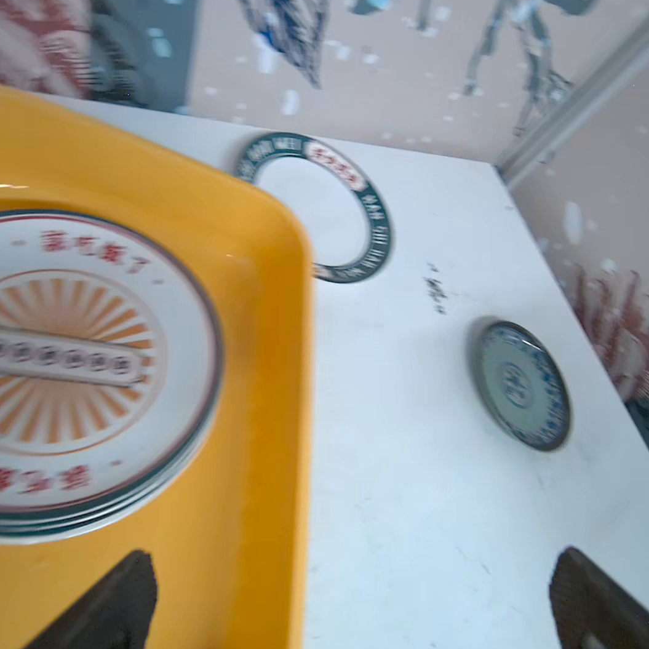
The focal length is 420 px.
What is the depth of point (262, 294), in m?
0.35
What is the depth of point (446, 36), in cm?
49.1
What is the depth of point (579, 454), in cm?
50.6
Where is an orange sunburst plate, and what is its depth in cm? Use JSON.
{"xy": [26, 368], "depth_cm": 23.7}
